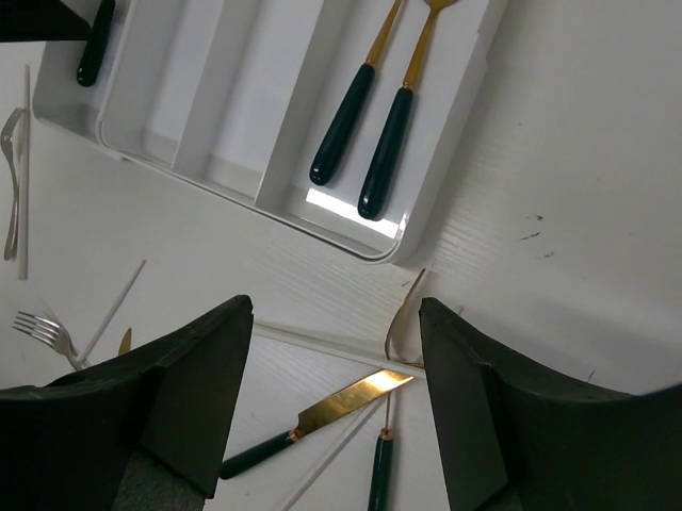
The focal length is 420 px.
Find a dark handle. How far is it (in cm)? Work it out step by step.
Location: (335, 143)
Opposite edges: (316, 183), (370, 66)
Apparent size = √((370 − 316)² + (183 − 66)²) = 129 px
Physical size ≈ 8.3 cm
Depth = focal length × physical size / apparent size = 420 × 8.3 / 129 = 27.0 cm
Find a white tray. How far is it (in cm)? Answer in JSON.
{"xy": [218, 93], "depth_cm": 31.8}
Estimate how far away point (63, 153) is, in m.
0.422
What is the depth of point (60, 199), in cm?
42.3
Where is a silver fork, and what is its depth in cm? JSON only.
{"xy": [7, 132], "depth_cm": 46.0}
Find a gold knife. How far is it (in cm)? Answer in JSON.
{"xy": [335, 407], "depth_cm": 28.4}
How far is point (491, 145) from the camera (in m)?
0.251
